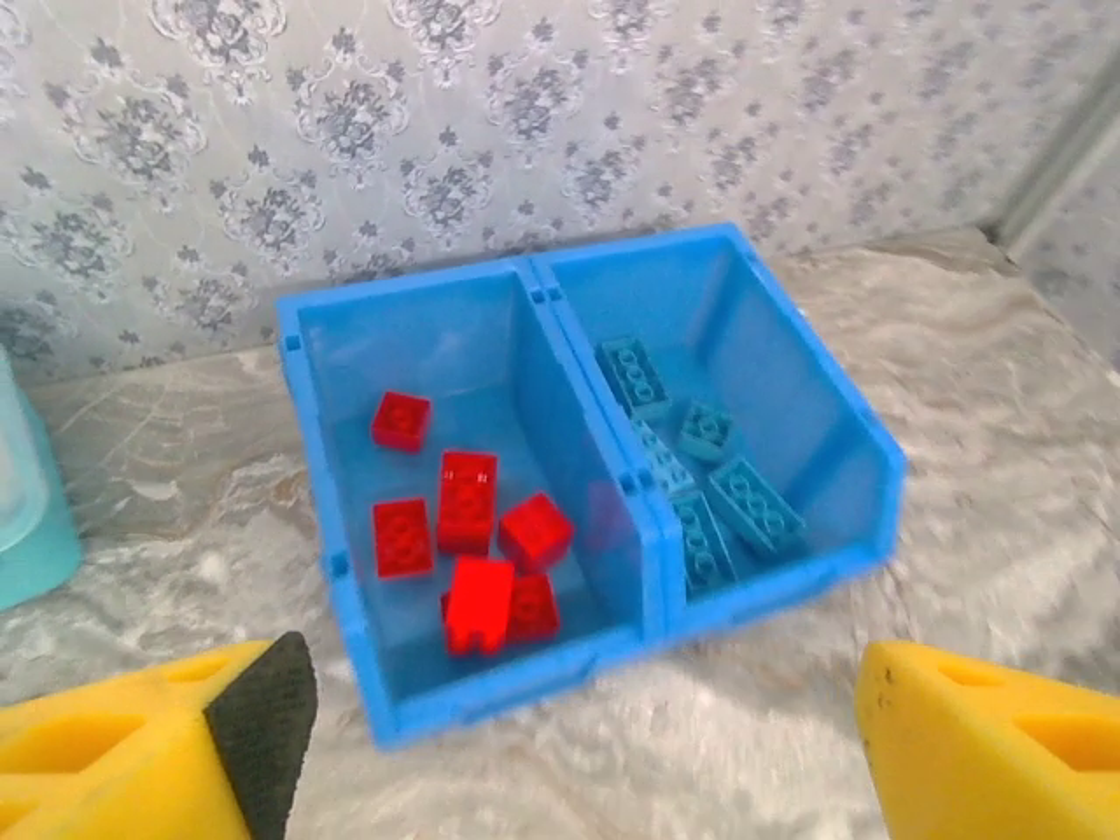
Input: If the arm slides the red lego near (403, 419) to the right in the image, does that move it toward or away from the light blue eight-stud lego near (741, 497)? Answer in JSON.
Output: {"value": "toward"}
Input: Mirror the photo across its vertical centre line. From the light blue eight-stud lego near (741, 497), which way is the red lego near (403, 419) now, right or left? Answer in JSON.
Output: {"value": "right"}
